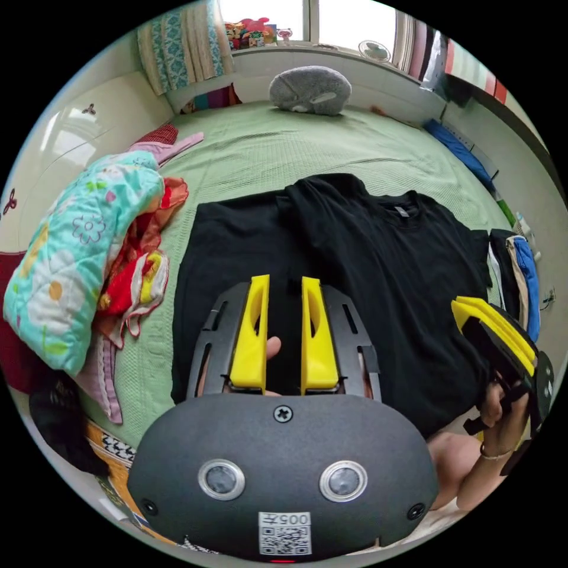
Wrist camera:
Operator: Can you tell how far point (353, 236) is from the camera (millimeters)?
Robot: 274 millimeters
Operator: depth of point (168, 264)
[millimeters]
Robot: 316 millimeters
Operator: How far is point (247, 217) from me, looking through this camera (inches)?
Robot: 11.6 inches
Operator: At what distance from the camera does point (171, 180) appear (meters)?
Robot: 0.410 meters
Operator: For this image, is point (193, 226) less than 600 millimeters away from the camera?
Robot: Yes
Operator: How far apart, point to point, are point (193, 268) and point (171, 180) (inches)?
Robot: 17.4 inches
